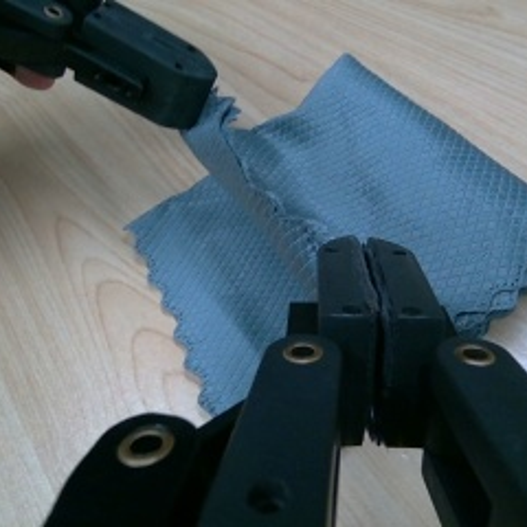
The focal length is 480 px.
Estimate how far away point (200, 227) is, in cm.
18.9
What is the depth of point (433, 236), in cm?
14.1
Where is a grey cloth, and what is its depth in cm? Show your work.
Pixel: (352, 167)
Edges: (149, 276), (502, 168)
Size in pixels = √((502 − 149)² + (276 − 168)²) = 369 px
True size ≈ 13.0 cm
Distance from the camera = focal length × true size ÷ size in pixels = 480 × 13.0 ÷ 369 = 16.9 cm
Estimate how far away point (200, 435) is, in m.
0.061
